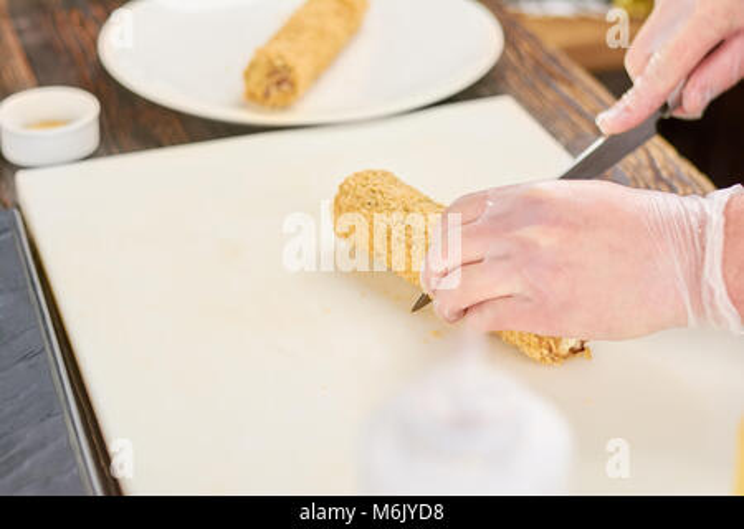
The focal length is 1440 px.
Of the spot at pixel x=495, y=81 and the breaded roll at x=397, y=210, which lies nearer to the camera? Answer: The breaded roll at x=397, y=210
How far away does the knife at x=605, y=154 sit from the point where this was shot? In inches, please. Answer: 32 inches
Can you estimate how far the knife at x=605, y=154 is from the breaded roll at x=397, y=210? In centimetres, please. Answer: 13 centimetres
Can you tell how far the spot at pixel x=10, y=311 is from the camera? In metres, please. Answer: 0.75 metres
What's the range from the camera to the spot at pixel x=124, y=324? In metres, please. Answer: 0.75 metres
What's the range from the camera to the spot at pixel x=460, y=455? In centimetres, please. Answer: 50 centimetres
